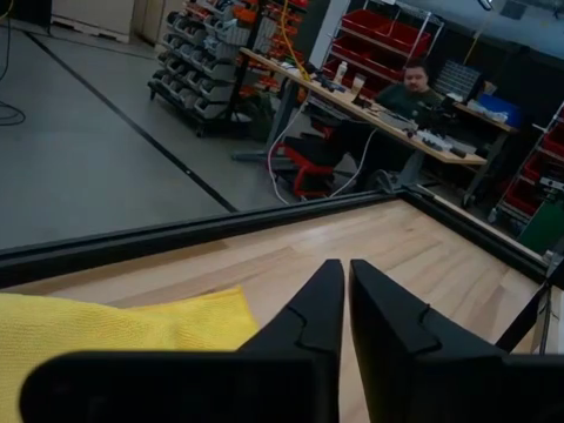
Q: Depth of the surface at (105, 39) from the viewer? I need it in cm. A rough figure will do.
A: Somewhere near 546 centimeters.
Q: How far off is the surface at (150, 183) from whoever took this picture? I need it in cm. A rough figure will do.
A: Depth: 249 centimeters.
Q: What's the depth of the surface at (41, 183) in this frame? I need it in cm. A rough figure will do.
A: Approximately 208 centimeters.
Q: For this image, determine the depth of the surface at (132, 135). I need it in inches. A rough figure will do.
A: Roughly 119 inches from the viewpoint.
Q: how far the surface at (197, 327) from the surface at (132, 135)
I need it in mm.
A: My estimate is 3001 millimeters.
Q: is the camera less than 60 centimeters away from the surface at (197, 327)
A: Yes.
